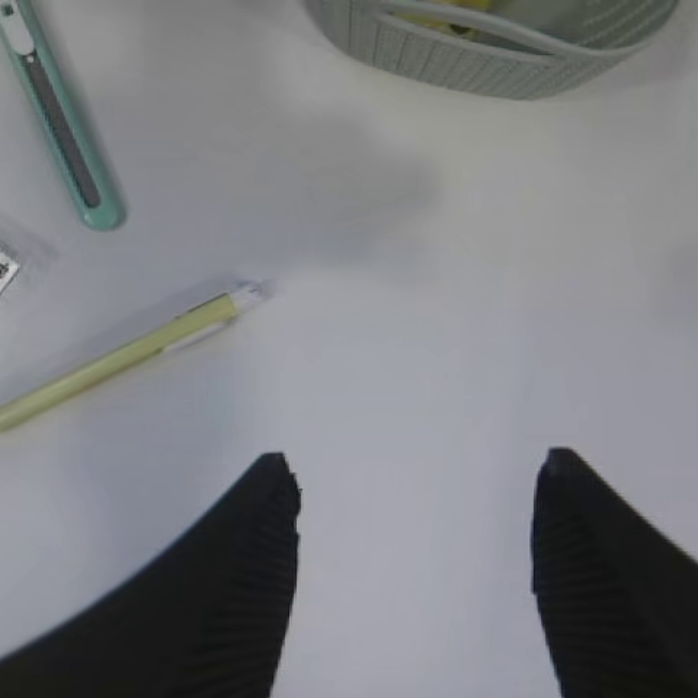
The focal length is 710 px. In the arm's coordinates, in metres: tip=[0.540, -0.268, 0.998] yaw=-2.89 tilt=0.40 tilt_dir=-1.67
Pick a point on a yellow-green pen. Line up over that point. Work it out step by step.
Yellow-green pen: at (214, 316)
Going straight down, the gripper lands at: (338, 352)
Offset right in the picture ≈ -0.053 m
Offset up in the picture ≈ 0.018 m
Picture right, in the arm's axes = (cos(yaw), sin(yaw)) = (cos(-2.89), sin(-2.89)) = (-0.969, -0.249)
Picture up, in the arm's axes = (-sin(yaw), cos(yaw)) = (0.249, -0.969)
Move = offset right × picture right + offset up × picture up = -0.053 × (-0.969, -0.249) + 0.018 × (0.249, -0.969) = (0.056, -0.004) m
Target = tip + move = (0.540, -0.268) + (0.056, -0.004) = (0.596, -0.272) m
Distance to move = √(0.056² + (-0.004)²) = 0.056 m
Lined up already (within 0.02 m)? 0.056 ≥ 0.02, so no
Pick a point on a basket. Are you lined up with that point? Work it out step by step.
Basket: at (527, 50)
Going straight down, the gripper lands at: (338, 352)
Offset right in the picture ≈ 0.067 m
Offset up in the picture ≈ 0.120 m
Picture right, in the arm's axes = (cos(yaw), sin(yaw)) = (cos(-2.89), sin(-2.89)) = (-0.969, -0.249)
Picture up, in the arm's axes = (-sin(yaw), cos(yaw)) = (0.249, -0.969)
Move = offset right × picture right + offset up × picture up = 0.067 × (-0.969, -0.249) + 0.120 × (0.249, -0.969) = (-0.035, -0.133) m
Target = tip + move = (0.540, -0.268) + (-0.035, -0.133) = (0.505, -0.401) m
Distance to move = √((-0.035)² + (-0.133)²) = 0.138 m
Lined up (within 0.02 m)? 0.138 ≥ 0.02, so no
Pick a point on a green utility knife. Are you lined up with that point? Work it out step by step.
Green utility knife: at (77, 159)
Going straight down, the gripper lands at: (338, 352)
Offset right in the picture ≈ -0.109 m
Offset up in the picture ≈ 0.085 m
Picture right, in the arm's axes = (cos(yaw), sin(yaw)) = (cos(-2.89), sin(-2.89)) = (-0.969, -0.249)
Picture up, in the arm's axes = (-sin(yaw), cos(yaw)) = (0.249, -0.969)
Move = offset right × picture right + offset up × picture up = -0.109 × (-0.969, -0.249) + 0.085 × (0.249, -0.969) = (0.127, -0.055) m
Target = tip + move = (0.540, -0.268) + (0.127, -0.055) = (0.667, -0.323) m
Distance to move = √(0.127² + (-0.055)²) = 0.138 m
Lined up (within 0.02 m)? 0.138 ≥ 0.02, so no
